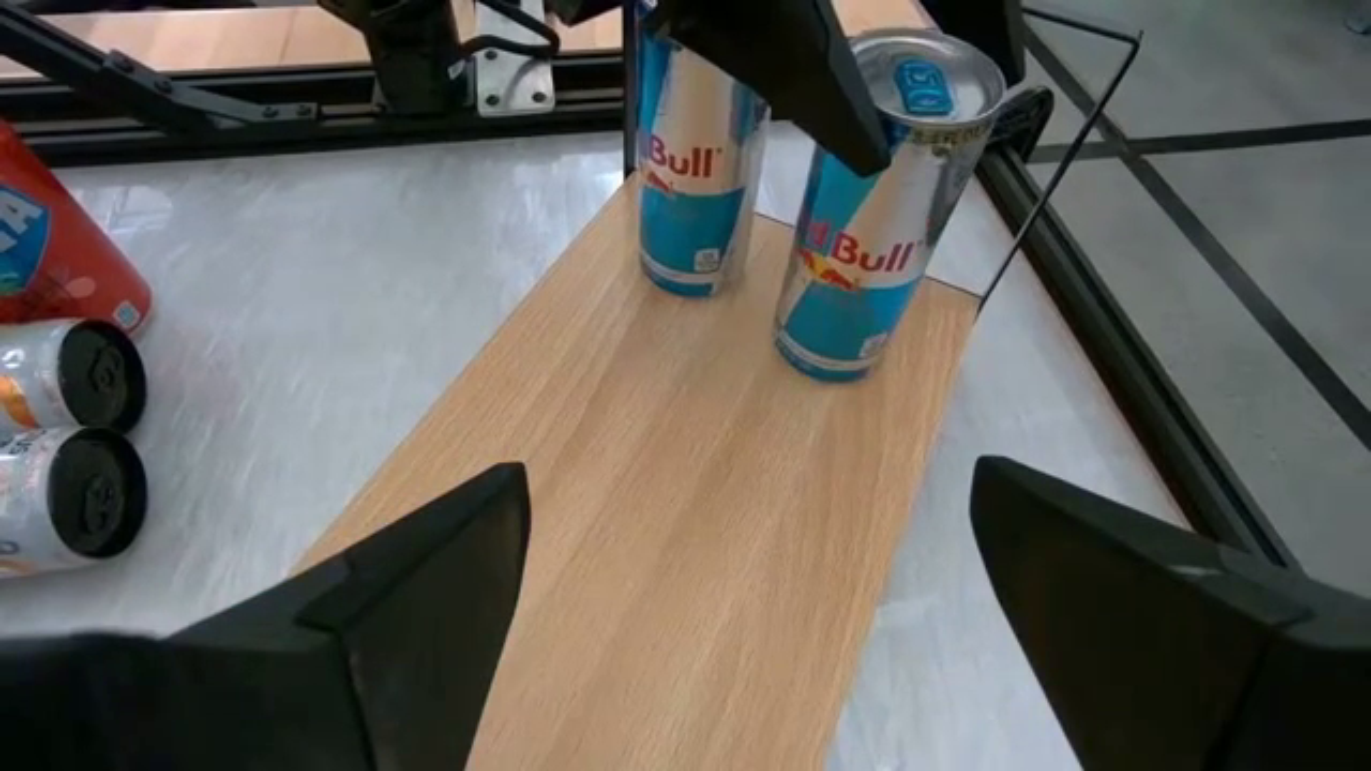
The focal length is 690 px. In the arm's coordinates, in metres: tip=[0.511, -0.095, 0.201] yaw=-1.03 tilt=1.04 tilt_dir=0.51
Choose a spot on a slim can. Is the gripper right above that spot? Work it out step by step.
Slim can: pixel (872, 217)
Where the gripper would land: (695, 727)
Error right in the picture: about 0.056 m
Error up in the picture: about 0.133 m
Picture right, in the arm's axes = (cos(yaw), sin(yaw)) = (cos(-1.03), sin(-1.03)) = (0.515, -0.857)
Picture up, in the arm's axes = (-sin(yaw), cos(yaw)) = (0.857, 0.515)
Move = error right * picture right + error up * picture up = 0.056 * (0.515, -0.857) + 0.133 * (0.857, 0.515) = (0.143, 0.021) m
Target = tip + move = (0.511, -0.095) + (0.143, 0.021) = (0.654, -0.074) m
Distance to move = sqrt(0.143^2 + 0.021^2) = 0.145 m
Lined up (within 0.02 m)? 0.145 >= 0.02, so no
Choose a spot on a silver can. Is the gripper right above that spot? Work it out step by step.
Silver can: pixel (73, 378)
Where the gripper would land: (695, 727)
Error right in the picture: about -0.267 m
Error up in the picture: about 0.134 m
Picture right, in the arm's axes = (cos(yaw), sin(yaw)) = (cos(-1.03), sin(-1.03)) = (0.515, -0.857)
Picture up, in the arm's axes = (-sin(yaw), cos(yaw)) = (0.857, 0.515)
Move = error right * picture right + error up * picture up = -0.267 * (0.515, -0.857) + 0.134 * (0.857, 0.515) = (-0.023, 0.298) m
Target = tip + move = (0.511, -0.095) + (-0.023, 0.298) = (0.488, 0.203) m
Distance to move = sqrt((-0.023)^2 + 0.298^2) = 0.299 m
Lined up (within 0.02 m)? 0.299 >= 0.02, so no
